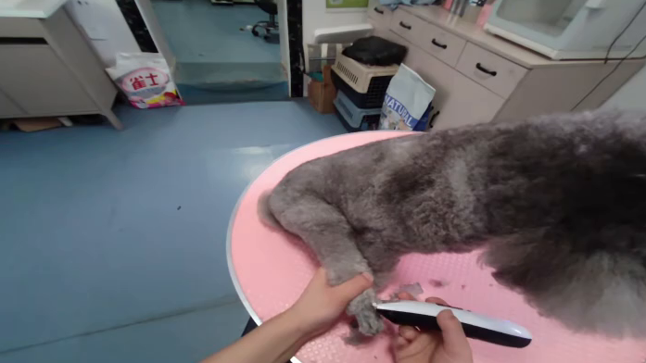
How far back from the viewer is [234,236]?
48.1 centimetres

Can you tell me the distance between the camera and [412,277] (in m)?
0.42

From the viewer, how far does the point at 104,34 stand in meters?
1.92

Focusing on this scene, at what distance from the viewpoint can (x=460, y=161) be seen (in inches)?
10.03

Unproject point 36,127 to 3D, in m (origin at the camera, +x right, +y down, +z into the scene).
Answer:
(-1.762, -0.430, 2.001)

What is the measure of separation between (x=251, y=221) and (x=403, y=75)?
4.893 ft

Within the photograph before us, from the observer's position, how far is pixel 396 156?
31.0 cm

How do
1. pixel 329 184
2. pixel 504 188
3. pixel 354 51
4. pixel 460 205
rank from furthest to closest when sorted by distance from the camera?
pixel 354 51 → pixel 329 184 → pixel 460 205 → pixel 504 188

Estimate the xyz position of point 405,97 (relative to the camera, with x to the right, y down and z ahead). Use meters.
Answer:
(0.452, -0.598, 1.606)

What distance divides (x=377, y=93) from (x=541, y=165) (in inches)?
70.56

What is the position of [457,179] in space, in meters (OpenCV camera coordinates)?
(0.121, -0.002, 0.251)

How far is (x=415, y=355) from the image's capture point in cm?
28.0

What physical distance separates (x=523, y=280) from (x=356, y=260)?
0.18 m

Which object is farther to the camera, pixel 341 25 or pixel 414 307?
pixel 341 25

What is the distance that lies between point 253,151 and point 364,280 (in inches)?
74.52

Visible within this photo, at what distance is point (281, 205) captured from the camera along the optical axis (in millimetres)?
411

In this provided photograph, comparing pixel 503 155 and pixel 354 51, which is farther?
pixel 354 51

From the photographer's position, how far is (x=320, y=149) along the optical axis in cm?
61.6

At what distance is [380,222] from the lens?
12.04 inches

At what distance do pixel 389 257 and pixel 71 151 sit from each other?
232.6 cm

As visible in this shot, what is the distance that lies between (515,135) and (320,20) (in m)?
2.24

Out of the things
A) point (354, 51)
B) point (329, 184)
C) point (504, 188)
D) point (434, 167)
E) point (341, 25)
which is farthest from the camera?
point (341, 25)
